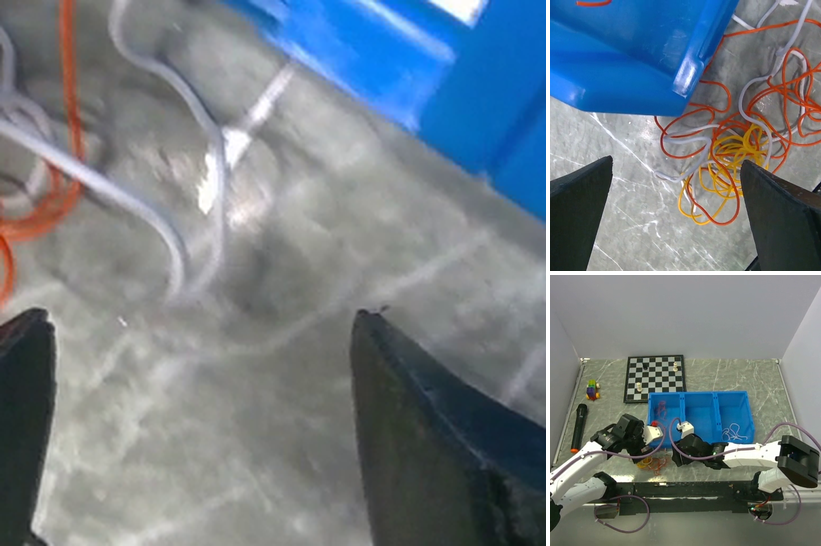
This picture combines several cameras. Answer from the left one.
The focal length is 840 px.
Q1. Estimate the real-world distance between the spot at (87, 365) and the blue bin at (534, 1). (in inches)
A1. About 6.0 inches apart.

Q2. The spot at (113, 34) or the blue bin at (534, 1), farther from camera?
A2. Farther: the spot at (113, 34)

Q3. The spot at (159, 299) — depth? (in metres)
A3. Around 0.201 metres.

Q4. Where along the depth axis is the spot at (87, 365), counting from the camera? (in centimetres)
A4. Approximately 20.9 centimetres.

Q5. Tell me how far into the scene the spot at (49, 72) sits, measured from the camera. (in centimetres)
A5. About 19.9 centimetres from the camera.

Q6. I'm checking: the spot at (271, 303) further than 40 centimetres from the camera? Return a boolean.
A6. false

